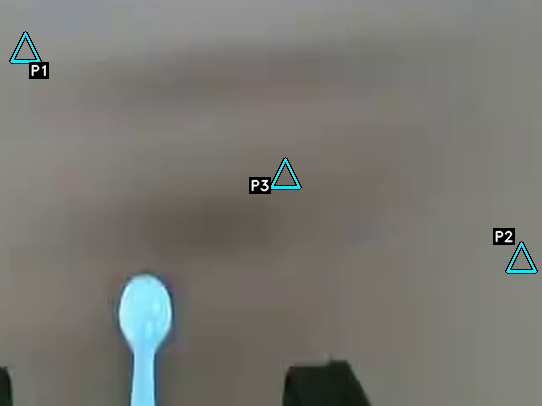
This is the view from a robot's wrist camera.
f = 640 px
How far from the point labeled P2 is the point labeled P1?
12.8 inches
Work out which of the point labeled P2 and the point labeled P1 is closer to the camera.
The point labeled P1
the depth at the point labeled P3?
15.1 inches
